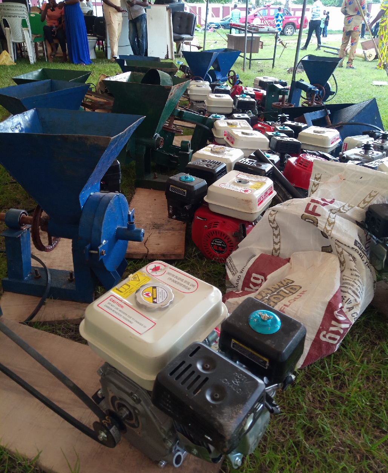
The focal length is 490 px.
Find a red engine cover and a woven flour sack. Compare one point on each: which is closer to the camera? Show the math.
Red engine cover: at (216, 233), depth ~ 175.6 cm
Woven flour sack: at (309, 274), depth ~ 150.0 cm
Depths: 150.0 < 175.6
Closer: woven flour sack
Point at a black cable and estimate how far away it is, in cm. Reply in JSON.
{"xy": [44, 293], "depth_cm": 159.3}
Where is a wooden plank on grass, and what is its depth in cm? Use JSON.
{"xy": [155, 228], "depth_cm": 200.6}
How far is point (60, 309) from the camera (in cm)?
160.8
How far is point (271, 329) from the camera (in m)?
1.056
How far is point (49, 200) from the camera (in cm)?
142.1
